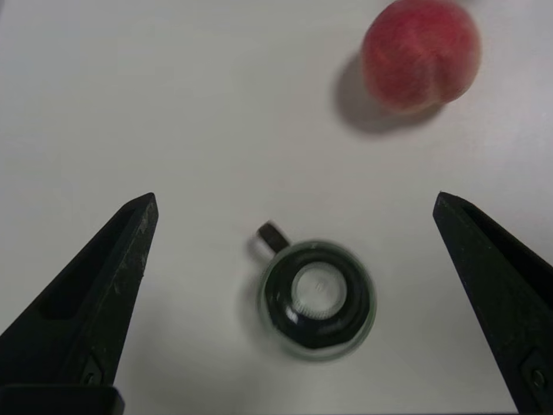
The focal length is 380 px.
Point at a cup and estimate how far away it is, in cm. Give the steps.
Location: (317, 297)
Endpoints: (317, 240), (317, 360)
Size in the image = 360 - 240 = 120 px
Physical size ≈ 8.0 cm
Distance = focal length * physical size / size in the image = 380 * 8.0 / 120 = 25.3 cm
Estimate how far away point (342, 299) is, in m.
0.239
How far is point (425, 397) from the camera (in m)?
0.267
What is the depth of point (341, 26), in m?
0.298
